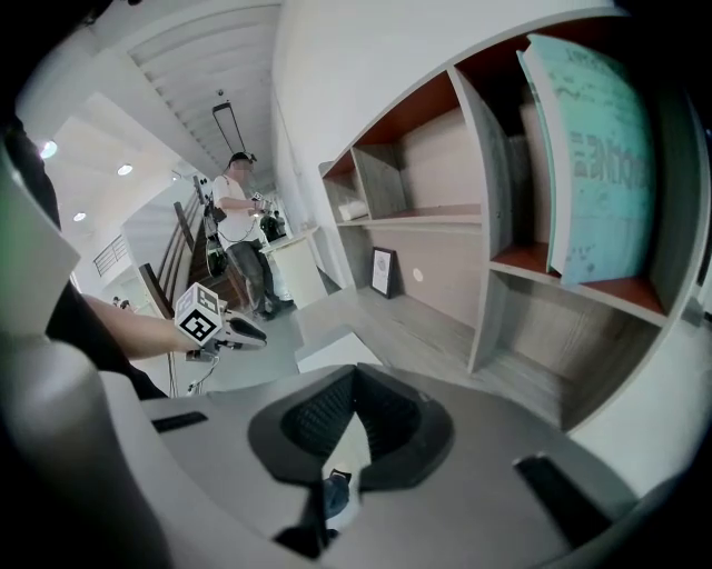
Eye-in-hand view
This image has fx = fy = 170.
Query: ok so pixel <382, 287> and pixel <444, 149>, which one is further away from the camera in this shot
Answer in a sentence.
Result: Comparing pixel <444, 149> and pixel <382, 287>, the more distant object is pixel <382, 287>.
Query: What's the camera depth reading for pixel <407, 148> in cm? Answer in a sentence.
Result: From the lens, pixel <407, 148> is about 36.5 cm away.
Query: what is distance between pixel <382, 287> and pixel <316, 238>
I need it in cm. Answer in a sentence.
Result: Going straight from pixel <382, 287> to pixel <316, 238> covers 136.4 cm.
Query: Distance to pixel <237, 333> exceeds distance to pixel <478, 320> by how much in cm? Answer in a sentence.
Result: Pixel <237, 333> is farther from the camera than pixel <478, 320> by 4.5 cm.
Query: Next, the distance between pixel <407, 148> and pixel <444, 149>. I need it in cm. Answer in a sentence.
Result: From pixel <407, 148> to pixel <444, 149> it is 11.6 cm.
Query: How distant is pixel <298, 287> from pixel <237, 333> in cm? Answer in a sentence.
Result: The Euclidean distance from pixel <237, 333> to pixel <298, 287> measures 99.4 cm.
